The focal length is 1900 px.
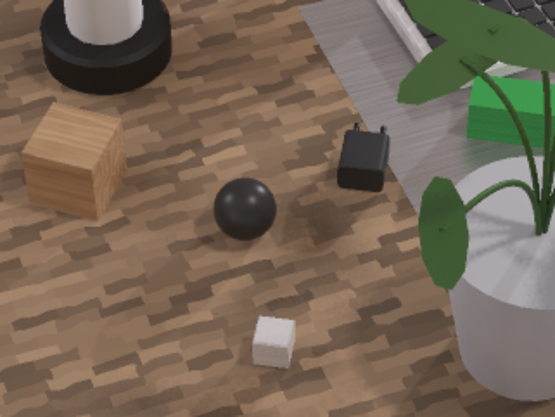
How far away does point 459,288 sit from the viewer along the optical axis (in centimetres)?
113.7

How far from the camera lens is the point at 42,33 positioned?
1.390m

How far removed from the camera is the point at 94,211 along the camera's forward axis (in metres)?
1.300

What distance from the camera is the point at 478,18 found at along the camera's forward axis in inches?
37.74

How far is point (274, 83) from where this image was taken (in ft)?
4.584
